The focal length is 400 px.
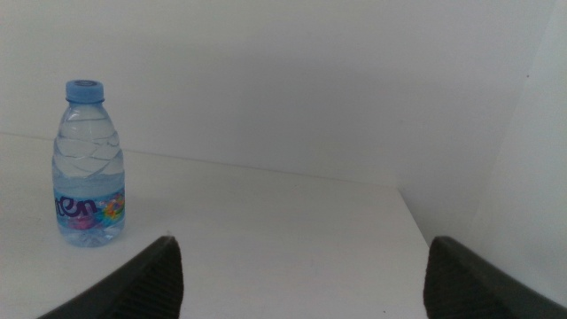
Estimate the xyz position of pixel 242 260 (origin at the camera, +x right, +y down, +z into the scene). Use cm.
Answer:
(-3.8, 10.8, 43.5)

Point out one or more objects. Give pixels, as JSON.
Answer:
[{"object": "water bottle", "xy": [87, 168]}]

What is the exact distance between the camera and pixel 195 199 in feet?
1.776

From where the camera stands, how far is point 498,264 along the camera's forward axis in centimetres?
59.5

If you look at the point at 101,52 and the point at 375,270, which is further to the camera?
the point at 101,52

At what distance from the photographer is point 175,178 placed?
591mm

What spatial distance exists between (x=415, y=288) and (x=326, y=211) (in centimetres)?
16.8

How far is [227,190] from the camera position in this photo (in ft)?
1.912

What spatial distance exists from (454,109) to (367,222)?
9.05 inches

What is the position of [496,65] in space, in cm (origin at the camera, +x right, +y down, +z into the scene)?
(32.1, -14.2, 59.1)

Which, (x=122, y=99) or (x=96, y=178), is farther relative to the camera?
(x=122, y=99)

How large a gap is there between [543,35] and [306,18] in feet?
1.116

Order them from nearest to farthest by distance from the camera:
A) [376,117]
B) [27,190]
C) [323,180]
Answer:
[27,190], [376,117], [323,180]

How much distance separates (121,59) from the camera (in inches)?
23.39

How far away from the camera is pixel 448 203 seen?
2.236 feet

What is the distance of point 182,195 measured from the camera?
54.9cm

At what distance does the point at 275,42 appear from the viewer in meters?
0.583

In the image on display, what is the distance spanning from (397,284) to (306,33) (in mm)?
359
